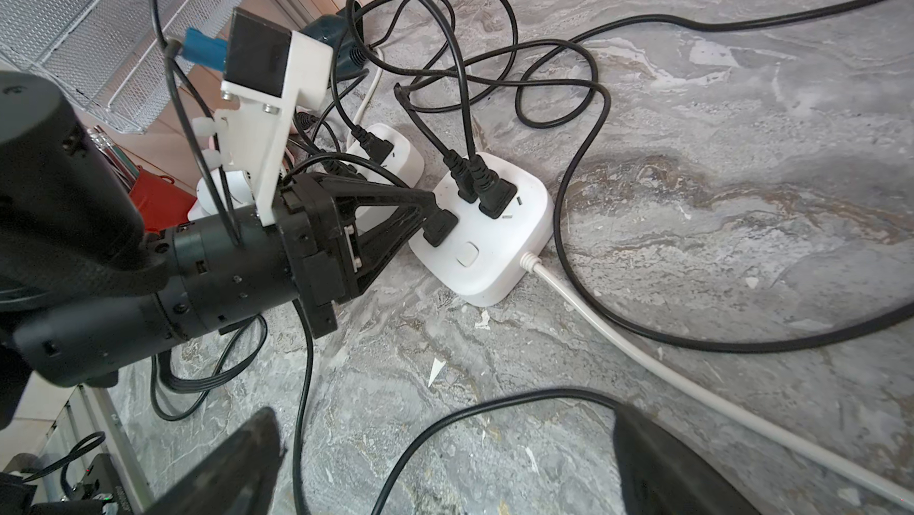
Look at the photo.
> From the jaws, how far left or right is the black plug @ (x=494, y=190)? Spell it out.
Right by three centimetres.
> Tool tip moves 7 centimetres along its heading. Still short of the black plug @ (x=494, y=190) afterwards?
Yes.
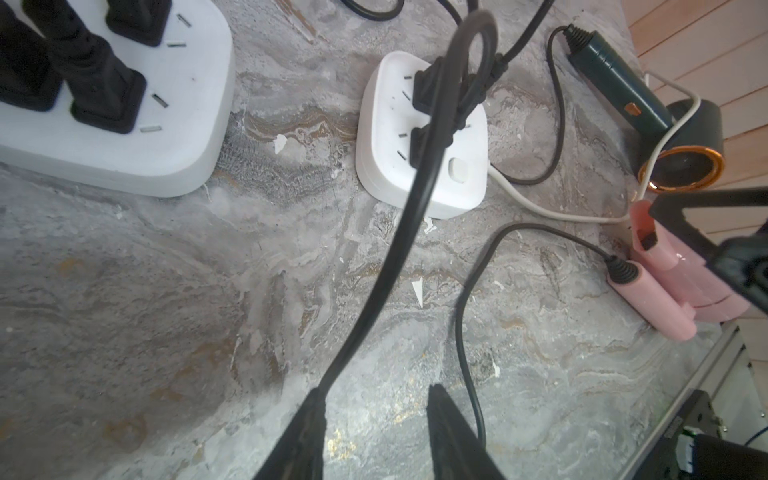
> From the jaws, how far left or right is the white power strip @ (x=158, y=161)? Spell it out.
Left by nine centimetres.
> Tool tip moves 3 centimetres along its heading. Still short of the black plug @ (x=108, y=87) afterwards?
Yes.
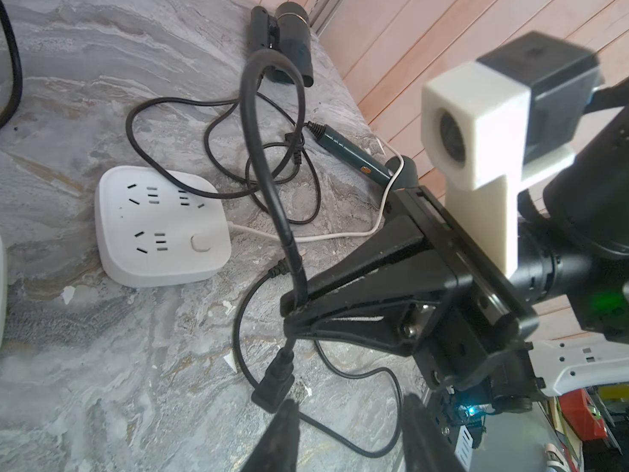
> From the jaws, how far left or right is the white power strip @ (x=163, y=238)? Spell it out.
Left by sixteen centimetres.
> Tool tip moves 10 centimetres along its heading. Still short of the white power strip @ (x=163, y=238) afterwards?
Yes.
